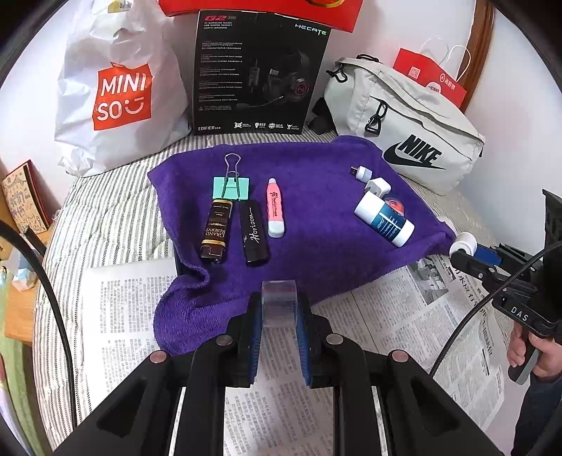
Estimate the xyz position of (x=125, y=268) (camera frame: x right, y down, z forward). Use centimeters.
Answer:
(-15.1, 2.4, 17.4)

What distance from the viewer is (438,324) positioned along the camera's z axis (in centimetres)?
19.4

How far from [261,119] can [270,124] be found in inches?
0.86

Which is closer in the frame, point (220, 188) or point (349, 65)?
point (220, 188)

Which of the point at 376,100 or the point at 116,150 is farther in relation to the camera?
the point at 376,100

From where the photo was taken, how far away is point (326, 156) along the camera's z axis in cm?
31.5

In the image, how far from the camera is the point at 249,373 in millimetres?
67

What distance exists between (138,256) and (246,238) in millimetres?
117

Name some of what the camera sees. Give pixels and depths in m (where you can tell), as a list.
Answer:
- small clear plastic cylinder [279,293]
- black headset box [260,74]: 0.267 m
- brown lighter [215,230]: 0.205 m
- teal binder clip [231,188]: 0.239 m
- pink highlighter [275,207]: 0.233 m
- white shopping bag [119,91]

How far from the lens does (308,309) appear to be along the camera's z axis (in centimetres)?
10.1

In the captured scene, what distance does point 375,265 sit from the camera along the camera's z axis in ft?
0.74

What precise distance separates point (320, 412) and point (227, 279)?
0.465ft

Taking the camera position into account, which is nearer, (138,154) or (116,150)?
(116,150)

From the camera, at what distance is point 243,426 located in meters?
0.12

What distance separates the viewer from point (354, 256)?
0.23 metres

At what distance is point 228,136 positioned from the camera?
0.34 meters

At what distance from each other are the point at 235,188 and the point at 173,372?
209mm

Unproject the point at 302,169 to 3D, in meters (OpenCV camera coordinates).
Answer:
(0.036, -0.109, 0.303)
